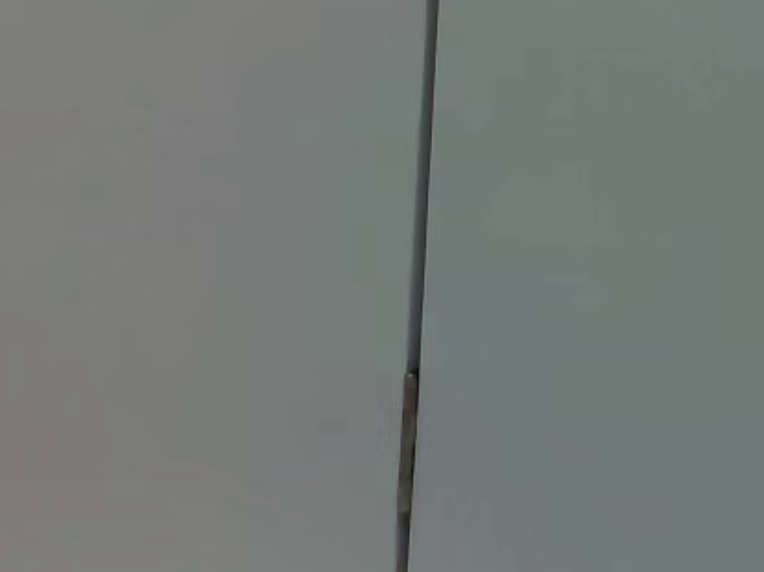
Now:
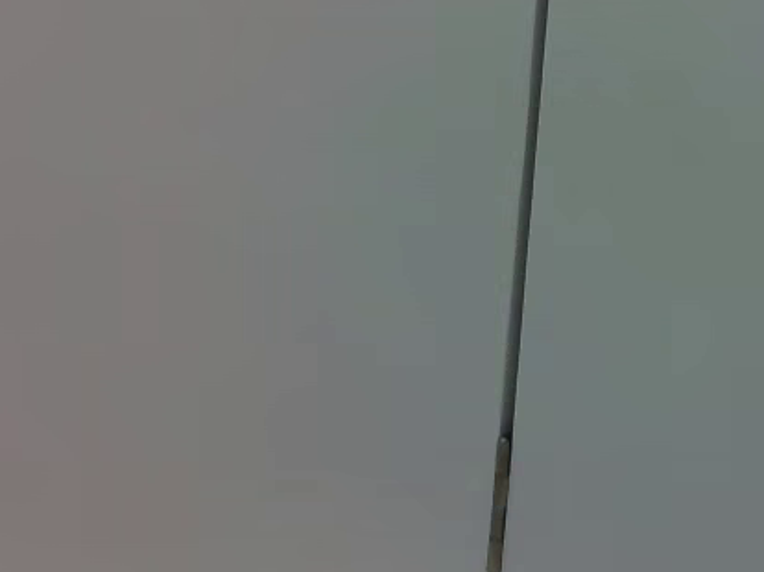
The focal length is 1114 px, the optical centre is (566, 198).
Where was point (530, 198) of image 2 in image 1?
[431, 125]
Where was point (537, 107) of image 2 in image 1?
[436, 30]
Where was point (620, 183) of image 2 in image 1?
[523, 107]
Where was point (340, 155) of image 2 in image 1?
[231, 85]
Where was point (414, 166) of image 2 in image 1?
[309, 95]
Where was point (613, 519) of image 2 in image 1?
[524, 451]
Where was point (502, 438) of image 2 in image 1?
[409, 373]
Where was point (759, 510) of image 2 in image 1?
[669, 436]
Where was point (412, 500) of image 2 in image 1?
[318, 440]
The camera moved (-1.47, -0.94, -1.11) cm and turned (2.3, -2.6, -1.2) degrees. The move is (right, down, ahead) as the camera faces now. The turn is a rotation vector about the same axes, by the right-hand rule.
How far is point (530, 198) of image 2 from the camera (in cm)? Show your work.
Same point in image 1: (431, 125)
Lens distortion: small
Corrected for the turn = (431, 125) rotated by (-2.3, 2.6, 1.2) degrees = (483, 168)
Shift in x = 483 - 530 = -47 px
Pixels from centre = 483 - 566 = -83 px
Depth = (focal length * move right - pixels from centre * move ahead) / shift = (1114 * (-1.47) - (-83) * (-1.11)) / (-47) = (-1637.58 - 92.13) / (-47) = -1729.71 / (-47) = 36.8 cm
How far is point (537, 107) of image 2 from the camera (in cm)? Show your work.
Same point in image 1: (436, 30)
Lens distortion: small
Corrected for the turn = (436, 30) rotated by (-2.3, 2.6, 1.2) degrees = (491, 74)
Shift in x = 491 - 537 = -46 px
Pixels from centre = 491 - 566 = -75 px
Depth = (focal length * move right - pixels from centre * move ahead) / shift = (1114 * (-1.47) - (-75) * (-1.11)) / (-46) = (-1637.58 - 83.25) / (-46) = -1720.83 / (-46) = 37.4 cm
